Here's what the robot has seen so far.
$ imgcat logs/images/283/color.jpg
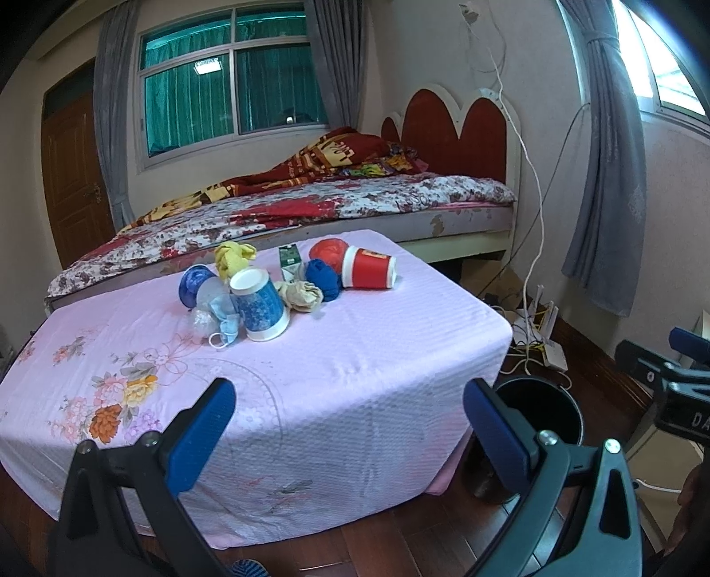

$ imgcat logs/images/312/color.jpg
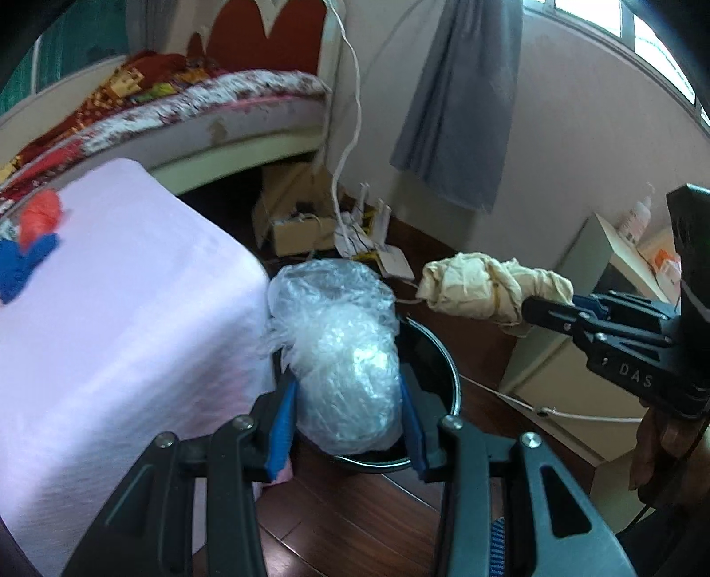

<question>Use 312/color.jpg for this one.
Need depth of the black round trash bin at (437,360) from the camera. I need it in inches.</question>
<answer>15.4 inches</answer>
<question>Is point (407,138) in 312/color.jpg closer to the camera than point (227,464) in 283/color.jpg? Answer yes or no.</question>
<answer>no</answer>
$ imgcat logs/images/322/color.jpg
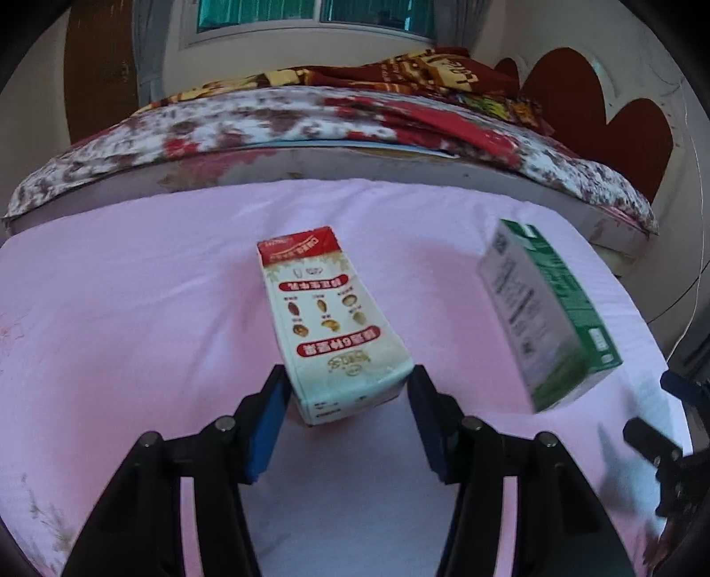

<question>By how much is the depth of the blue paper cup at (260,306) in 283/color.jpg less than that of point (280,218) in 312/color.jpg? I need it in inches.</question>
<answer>24.0 inches</answer>
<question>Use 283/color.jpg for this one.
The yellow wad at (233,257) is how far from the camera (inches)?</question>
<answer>18.0 inches</answer>
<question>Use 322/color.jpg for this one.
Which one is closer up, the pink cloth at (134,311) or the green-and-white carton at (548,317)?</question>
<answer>the green-and-white carton</answer>
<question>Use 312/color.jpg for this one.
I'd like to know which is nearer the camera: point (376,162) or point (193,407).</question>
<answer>point (193,407)</answer>
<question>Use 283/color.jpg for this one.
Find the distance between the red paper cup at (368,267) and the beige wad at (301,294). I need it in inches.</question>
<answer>4.7 inches</answer>
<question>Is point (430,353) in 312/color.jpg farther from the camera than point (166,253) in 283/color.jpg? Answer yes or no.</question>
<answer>no</answer>
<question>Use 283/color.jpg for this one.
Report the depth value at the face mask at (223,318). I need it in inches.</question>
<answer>13.8 inches</answer>
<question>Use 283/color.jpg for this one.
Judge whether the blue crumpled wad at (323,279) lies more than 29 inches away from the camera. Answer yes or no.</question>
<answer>no</answer>
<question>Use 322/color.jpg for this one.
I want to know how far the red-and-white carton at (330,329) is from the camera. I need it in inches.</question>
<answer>4.7 inches</answer>
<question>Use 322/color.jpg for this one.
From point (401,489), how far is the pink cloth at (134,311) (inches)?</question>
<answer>7.9 inches</answer>
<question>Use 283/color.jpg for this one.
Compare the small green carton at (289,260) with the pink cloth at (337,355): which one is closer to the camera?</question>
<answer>the pink cloth</answer>
